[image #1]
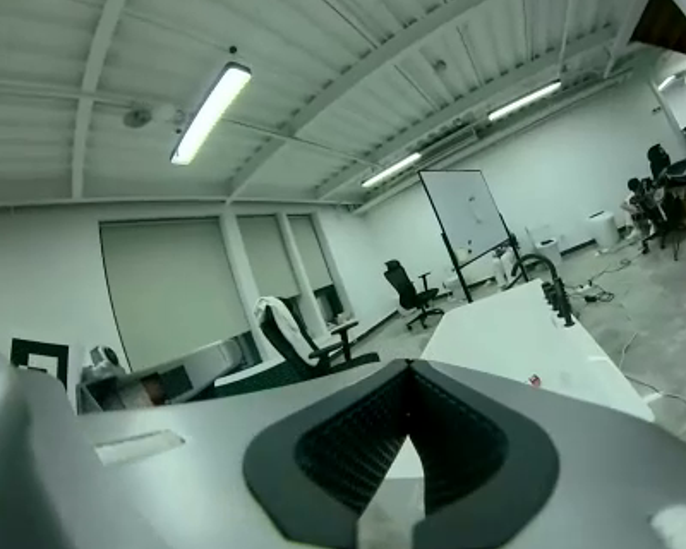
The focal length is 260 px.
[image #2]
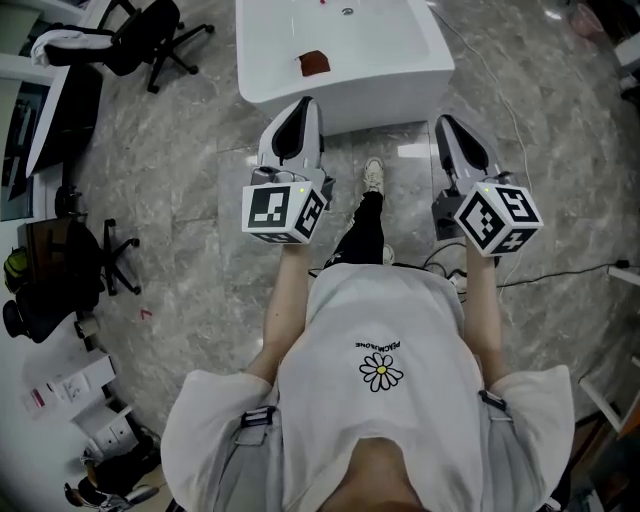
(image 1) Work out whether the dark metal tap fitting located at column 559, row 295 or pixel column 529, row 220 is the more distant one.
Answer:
Pixel column 529, row 220
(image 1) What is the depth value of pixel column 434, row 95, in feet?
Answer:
8.6 ft
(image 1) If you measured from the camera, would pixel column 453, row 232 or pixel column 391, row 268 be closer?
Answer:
Pixel column 453, row 232
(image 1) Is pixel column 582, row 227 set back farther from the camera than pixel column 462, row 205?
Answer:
Yes
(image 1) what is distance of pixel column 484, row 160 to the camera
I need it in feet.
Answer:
12.7 ft
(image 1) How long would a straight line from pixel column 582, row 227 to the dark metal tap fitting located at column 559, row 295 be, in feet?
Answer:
13.2 ft
